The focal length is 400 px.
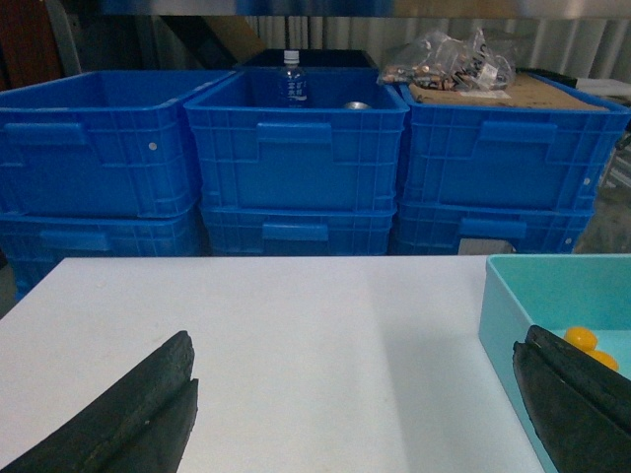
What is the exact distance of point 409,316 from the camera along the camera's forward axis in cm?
48.7

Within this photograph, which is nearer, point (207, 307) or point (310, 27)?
point (207, 307)

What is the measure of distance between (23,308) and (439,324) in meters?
0.51

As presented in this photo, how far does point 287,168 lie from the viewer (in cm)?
59.0

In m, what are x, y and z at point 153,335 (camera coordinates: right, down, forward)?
(-0.199, 0.103, 0.461)

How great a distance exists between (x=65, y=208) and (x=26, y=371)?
0.889 ft

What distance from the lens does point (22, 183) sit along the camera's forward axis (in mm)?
573

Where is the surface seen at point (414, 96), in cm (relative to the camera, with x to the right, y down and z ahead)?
(14.6, -24.7, 65.0)

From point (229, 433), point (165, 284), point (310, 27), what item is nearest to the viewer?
point (229, 433)

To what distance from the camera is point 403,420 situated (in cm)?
36.3

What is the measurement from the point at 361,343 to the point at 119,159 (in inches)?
16.07

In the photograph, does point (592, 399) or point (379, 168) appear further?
point (379, 168)

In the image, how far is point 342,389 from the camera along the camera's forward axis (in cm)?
39.2

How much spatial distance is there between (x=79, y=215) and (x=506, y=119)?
64.5 cm

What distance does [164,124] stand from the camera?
0.53 metres

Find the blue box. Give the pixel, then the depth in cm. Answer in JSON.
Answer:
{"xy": [503, 297], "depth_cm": 37.7}

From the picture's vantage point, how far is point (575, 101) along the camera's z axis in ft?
2.22

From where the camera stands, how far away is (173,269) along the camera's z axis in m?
0.57
